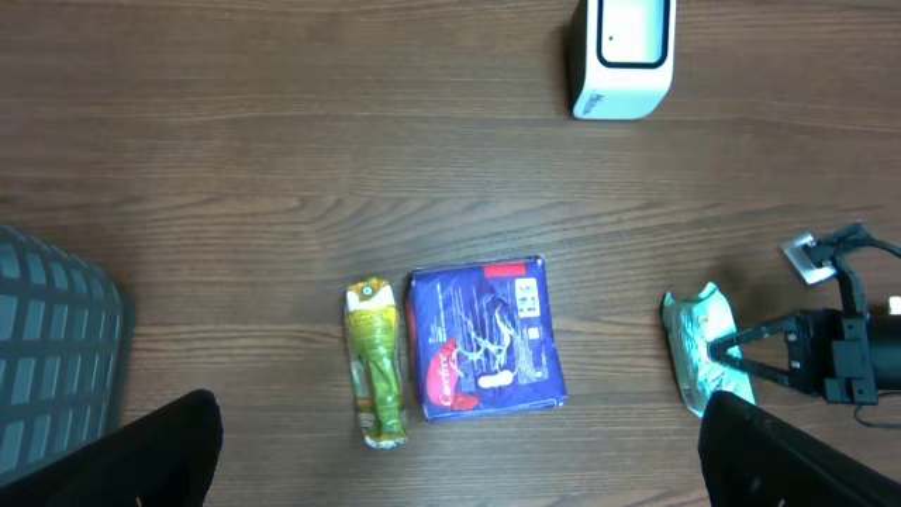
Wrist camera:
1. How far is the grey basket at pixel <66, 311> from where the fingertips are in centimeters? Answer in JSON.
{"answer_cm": 34.3}
